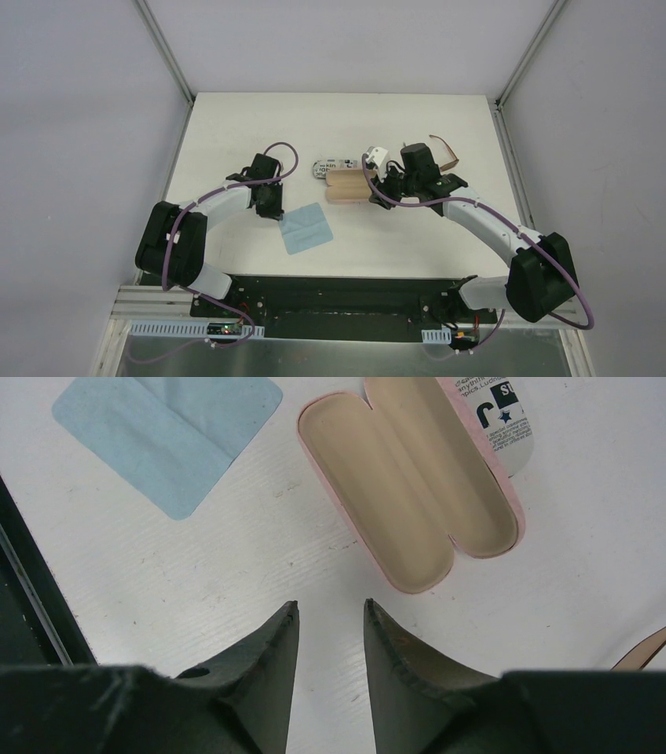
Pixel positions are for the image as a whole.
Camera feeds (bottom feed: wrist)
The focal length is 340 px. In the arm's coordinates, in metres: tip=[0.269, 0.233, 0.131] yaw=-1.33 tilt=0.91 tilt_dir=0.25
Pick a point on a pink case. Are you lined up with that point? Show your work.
Pink case: at (409, 487)
Spot straight below the gripper: (330, 592)
Gap right in the image ~ 0.062 m
Gap up in the image ~ 0.083 m
Image right, in the arm's axes = (cos(yaw), sin(yaw)) = (cos(-1.33), sin(-1.33)) = (0.238, -0.971)
Image up, in the arm's axes = (-sin(yaw), cos(yaw)) = (0.971, 0.238)
Move = gap right * image right + gap up * image up = 0.062 * (0.238, -0.971) + 0.083 * (0.971, 0.238) = (0.095, -0.040) m
Goal = tip + move = (0.269, 0.233) + (0.095, -0.040) = (0.364, 0.193) m
Distance to move = sqrt(0.095**2 + (-0.040)**2) = 0.103 m
Lined up (within 0.02 m)? 0.103 >= 0.02, so no
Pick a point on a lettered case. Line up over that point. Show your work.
Lettered case: at (496, 417)
Spot straight below the gripper: (330, 592)
Gap right in the image ~ 0.113 m
Gap up in the image ~ 0.121 m
Image right, in the arm's axes = (cos(yaw), sin(yaw)) = (cos(-1.33), sin(-1.33)) = (0.238, -0.971)
Image up, in the arm's axes = (-sin(yaw), cos(yaw)) = (0.971, 0.238)
Move = gap right * image right + gap up * image up = 0.113 * (0.238, -0.971) + 0.121 * (0.971, 0.238) = (0.144, -0.081) m
Goal = tip + move = (0.269, 0.233) + (0.144, -0.081) = (0.413, 0.152) m
Distance to move = sqrt(0.144**2 + (-0.081)**2) = 0.165 m
Lined up before the move (within 0.02 m)? 0.165 >= 0.02, so no
